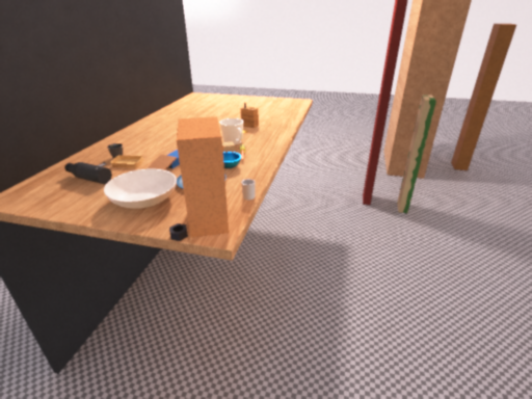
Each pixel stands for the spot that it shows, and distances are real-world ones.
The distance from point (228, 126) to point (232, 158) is 170 mm.
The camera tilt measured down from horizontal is 31°.
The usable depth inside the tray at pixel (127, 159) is 15 mm.
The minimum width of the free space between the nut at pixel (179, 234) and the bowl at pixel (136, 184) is 105 mm.
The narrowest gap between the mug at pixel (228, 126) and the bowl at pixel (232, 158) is 125 mm.
